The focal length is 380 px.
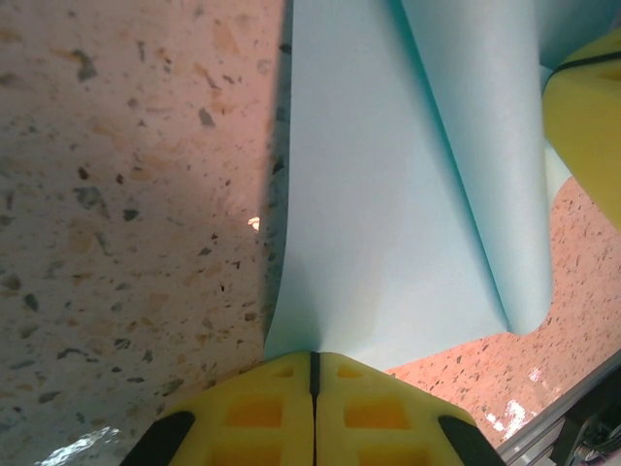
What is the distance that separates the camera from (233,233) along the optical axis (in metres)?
0.069

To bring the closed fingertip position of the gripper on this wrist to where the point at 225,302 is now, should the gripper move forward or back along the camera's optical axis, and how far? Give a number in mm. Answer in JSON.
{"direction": "back", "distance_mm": 19}

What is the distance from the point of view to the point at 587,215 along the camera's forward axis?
0.147 meters

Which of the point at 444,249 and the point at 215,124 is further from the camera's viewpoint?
the point at 444,249

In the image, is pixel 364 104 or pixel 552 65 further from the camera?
pixel 552 65

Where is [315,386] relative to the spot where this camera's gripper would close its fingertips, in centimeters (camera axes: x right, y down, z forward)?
(0.0, -0.5, -2.2)

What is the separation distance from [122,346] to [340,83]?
0.061 metres

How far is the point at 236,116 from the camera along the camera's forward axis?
2.42 inches

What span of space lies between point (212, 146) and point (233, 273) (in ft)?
0.081

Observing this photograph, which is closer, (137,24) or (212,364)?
(137,24)

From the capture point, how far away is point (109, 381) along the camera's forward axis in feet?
0.222

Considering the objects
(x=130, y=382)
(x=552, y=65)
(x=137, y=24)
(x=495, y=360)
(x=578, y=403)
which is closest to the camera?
(x=137, y=24)

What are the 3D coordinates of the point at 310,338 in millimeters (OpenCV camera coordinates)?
(0, 25, 90)

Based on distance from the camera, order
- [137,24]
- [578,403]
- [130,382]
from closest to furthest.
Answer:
[137,24], [130,382], [578,403]

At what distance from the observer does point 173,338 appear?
71 mm

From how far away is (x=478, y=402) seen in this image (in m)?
0.161

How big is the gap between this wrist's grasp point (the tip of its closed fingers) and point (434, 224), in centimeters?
4.7

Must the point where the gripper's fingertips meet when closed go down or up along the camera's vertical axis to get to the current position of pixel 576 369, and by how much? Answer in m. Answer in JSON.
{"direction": "down", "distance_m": 0.047}

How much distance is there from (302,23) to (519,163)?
2.13 inches

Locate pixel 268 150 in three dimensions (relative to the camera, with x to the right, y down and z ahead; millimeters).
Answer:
(-7, -14, 67)

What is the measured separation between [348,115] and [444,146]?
0.028m

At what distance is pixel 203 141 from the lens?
0.060 metres

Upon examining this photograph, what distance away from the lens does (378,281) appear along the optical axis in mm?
93

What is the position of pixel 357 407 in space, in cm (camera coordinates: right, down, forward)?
(0.9, 3.2, 6.9)

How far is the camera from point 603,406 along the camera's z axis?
256 millimetres

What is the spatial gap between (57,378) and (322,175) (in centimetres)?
5.8
